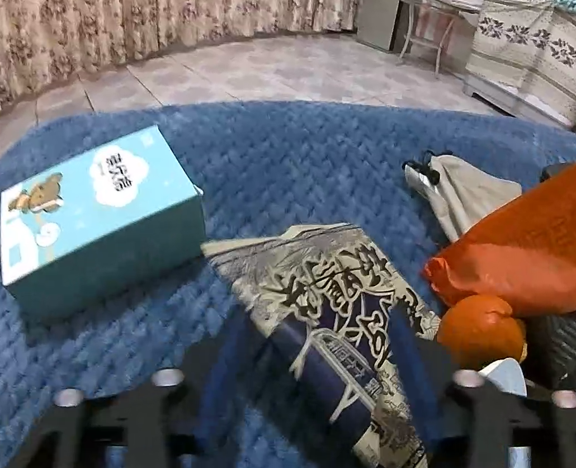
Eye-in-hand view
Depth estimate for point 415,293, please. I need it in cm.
16 centimetres.
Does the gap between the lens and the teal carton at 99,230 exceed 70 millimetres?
Yes.
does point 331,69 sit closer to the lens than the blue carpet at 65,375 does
No.
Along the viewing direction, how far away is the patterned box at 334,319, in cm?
13 centimetres.
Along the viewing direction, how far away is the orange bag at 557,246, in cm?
12 centimetres.
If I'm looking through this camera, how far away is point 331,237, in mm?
159 millimetres.
